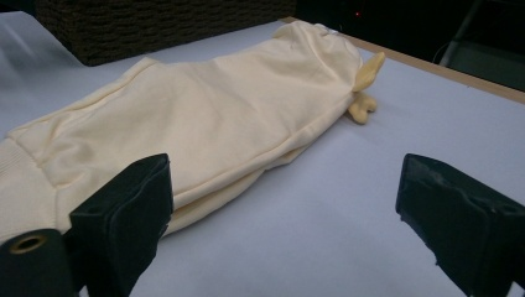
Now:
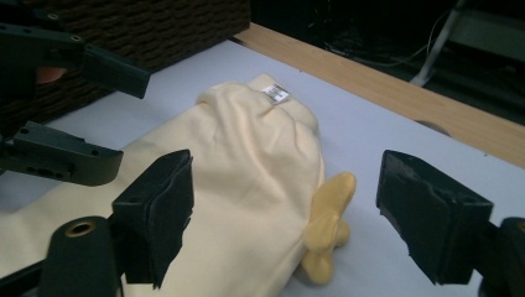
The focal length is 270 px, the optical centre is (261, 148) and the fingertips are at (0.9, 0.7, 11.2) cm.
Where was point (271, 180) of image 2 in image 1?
[329, 68]
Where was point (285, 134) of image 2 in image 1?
[338, 43]
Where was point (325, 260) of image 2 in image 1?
[363, 111]
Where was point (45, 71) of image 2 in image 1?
out of view
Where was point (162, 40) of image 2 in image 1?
[239, 8]
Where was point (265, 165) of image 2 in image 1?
[325, 60]
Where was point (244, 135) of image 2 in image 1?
[311, 45]
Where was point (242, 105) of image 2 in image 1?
[309, 31]
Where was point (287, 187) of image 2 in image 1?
[339, 71]
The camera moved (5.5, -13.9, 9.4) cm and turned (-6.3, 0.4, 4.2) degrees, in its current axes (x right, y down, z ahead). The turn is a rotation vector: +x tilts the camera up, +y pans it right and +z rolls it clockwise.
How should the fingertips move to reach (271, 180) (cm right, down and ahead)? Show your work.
Match in image 1: (329, 68)
Lens distortion: small
With the camera's turn undone = (329, 68) rotated by (6.3, -0.4, -4.2) degrees = (322, 30)
Parallax in y = 30 − 180 = -150 px
Pixels from centre = 30 − 148 = -118 px
Depth = (focal length × move down − pixels from centre × move ahead) / parallax = (270 × (-13.9) − (-118) × 9.4) / (-150) = (-3753 − (-1109.2)) / (-150) = -2643.8 / (-150) = 17.6 cm
Right of the camera = (x − centre x) × depth / focal length = (271 − 261) × 17.6 / 270 = 0.7 cm
Down from the camera = (y − centre y) × depth / focal length = (180 − 148) × 17.6 / 270 = 2.1 cm
Offset = (right, down, depth) − fingertips = (0.7, 2.1, 17.6) − (0.9, 0.7, 11.2) = (-0.2, 1.4, 6.4) cm
Between the fingers? no
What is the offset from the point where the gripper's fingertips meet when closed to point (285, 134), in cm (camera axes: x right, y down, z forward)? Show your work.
Match in image 1: (338, 43)
Lens distortion: small
With the camera's turn undone = (338, 43) rotated by (6.3, -0.4, -4.2) degrees = (331, 2)
Parallax in y = 2 − 134 = -132 px
Pixels from centre = 2 − 148 = -146 px
Depth = (focal length × move down − pixels from centre × move ahead) / parallax = (270 × (-13.9) − (-146) × 9.4) / (-132) = (-3753 − (-1372.4)) / (-132) = -2380.6 / (-132) = 18.0 cm
Right of the camera = (x − centre x) × depth / focal length = (285 − 261) × 18.0 / 270 = 1.6 cm
Down from the camera = (y − centre y) × depth / focal length = (134 − 148) × 18.0 / 270 = -0.9 cm
Offset = (right, down, depth) − fingertips = (1.6, -0.9, 18.0) − (0.9, 0.7, 11.2) = (0.7, -1.6, 6.8) cm
Between the fingers? no
